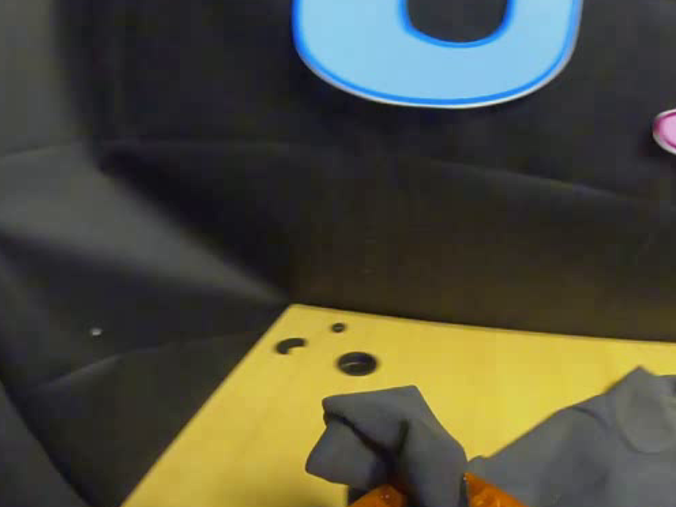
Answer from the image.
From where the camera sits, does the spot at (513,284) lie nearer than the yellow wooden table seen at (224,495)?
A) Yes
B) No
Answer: B)
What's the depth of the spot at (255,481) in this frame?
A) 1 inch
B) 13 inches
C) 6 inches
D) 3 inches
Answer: B)
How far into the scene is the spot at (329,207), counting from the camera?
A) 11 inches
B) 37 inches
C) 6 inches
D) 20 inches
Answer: D)
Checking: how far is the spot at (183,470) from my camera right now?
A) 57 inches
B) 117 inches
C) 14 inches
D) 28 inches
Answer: C)
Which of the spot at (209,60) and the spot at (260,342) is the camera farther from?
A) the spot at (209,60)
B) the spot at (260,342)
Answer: B)
